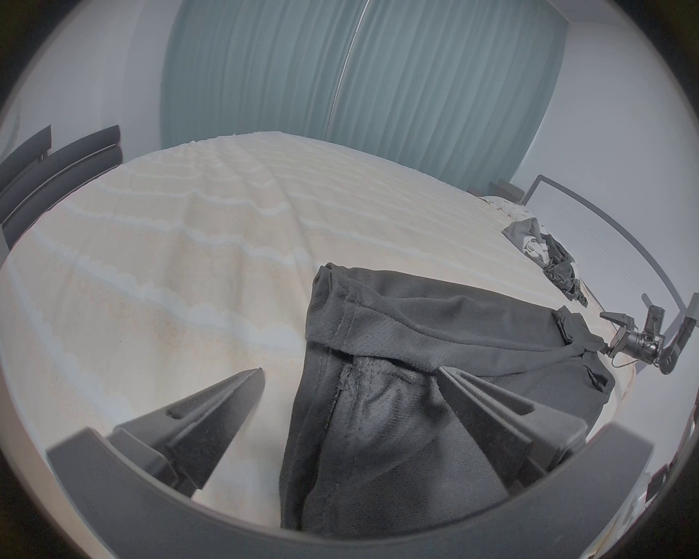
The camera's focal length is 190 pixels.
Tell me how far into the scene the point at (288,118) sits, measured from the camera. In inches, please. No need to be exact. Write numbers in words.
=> Forty-five inches
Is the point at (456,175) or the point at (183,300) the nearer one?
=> The point at (183,300)
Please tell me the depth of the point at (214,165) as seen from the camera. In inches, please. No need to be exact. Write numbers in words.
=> Twelve inches
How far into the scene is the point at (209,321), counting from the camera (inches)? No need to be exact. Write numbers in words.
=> Four inches
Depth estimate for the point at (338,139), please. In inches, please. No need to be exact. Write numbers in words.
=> Fifty inches
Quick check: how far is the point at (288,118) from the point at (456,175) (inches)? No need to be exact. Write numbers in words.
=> Fifty-nine inches
